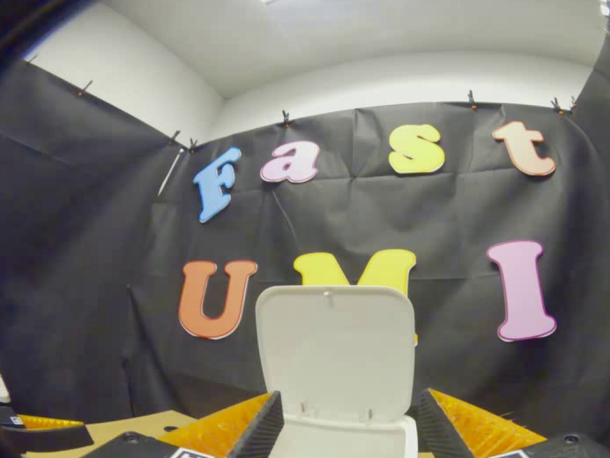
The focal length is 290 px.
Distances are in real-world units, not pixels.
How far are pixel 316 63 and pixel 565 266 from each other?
2.41 m

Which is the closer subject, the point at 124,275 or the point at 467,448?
the point at 467,448

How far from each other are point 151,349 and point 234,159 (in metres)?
0.95

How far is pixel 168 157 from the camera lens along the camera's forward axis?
1.34 meters

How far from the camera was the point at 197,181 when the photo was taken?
1230mm

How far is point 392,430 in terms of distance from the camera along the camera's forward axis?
23.7cm

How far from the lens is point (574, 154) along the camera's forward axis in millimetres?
589

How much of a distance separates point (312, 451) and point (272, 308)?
0.24m

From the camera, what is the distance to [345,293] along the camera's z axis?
323 mm

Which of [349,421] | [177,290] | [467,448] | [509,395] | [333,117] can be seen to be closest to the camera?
[467,448]

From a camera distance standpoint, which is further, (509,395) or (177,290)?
(177,290)

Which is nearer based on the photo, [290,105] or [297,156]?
[297,156]

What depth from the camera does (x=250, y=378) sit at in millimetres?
734

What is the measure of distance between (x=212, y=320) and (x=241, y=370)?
0.706 ft

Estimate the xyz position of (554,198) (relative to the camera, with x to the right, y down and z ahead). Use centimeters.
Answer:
(71.9, -14.7, 58.7)

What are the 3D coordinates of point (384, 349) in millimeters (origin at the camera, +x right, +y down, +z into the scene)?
(89, 154, 283)

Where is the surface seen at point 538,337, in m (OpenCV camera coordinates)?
(0.572, 0.285, 0.467)

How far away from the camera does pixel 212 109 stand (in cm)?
217.7

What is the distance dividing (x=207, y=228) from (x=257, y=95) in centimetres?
163.7

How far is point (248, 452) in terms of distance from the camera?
0.08 metres

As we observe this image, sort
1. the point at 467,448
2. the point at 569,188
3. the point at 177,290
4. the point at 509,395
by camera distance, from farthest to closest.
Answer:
the point at 177,290
the point at 569,188
the point at 509,395
the point at 467,448

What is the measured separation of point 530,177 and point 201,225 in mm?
1197

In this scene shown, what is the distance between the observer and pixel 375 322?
29.9 centimetres
